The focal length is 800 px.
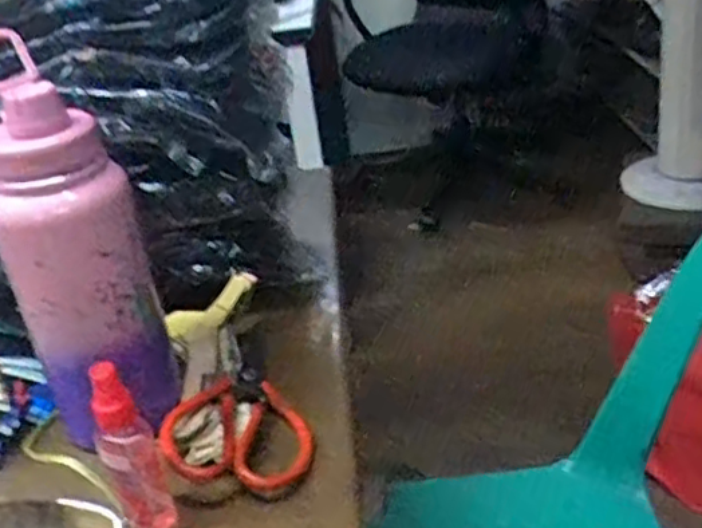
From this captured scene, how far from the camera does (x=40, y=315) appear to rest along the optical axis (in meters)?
0.534

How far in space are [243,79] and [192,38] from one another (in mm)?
52

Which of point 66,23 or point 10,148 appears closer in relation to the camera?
point 10,148

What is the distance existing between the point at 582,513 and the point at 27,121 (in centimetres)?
68.9

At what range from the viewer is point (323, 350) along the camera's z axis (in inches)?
30.20

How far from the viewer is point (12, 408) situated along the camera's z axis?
0.590 metres

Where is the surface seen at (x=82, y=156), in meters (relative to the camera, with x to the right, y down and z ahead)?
(-0.172, -0.069, 0.512)

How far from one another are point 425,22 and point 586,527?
2.167 meters

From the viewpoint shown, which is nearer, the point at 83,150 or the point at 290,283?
the point at 83,150

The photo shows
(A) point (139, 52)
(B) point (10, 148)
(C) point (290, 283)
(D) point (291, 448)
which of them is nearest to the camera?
(B) point (10, 148)

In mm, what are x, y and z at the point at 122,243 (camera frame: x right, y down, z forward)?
(-152, -14, 535)

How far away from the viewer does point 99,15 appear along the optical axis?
0.592 meters

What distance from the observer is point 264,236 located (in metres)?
0.734

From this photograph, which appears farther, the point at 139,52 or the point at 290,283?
the point at 290,283

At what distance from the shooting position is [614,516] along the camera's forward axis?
2.848 feet

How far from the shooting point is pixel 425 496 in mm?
890

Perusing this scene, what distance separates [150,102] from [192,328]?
196mm

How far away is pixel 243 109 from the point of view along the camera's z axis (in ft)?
2.129

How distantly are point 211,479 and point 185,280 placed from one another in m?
0.249

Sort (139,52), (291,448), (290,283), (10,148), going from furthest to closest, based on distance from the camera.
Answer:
(290,283)
(139,52)
(291,448)
(10,148)

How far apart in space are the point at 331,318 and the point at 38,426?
11.22 inches

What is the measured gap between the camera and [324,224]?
0.848 metres

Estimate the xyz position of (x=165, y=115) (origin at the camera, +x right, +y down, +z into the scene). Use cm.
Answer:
(-13.6, -10.8, 58.3)
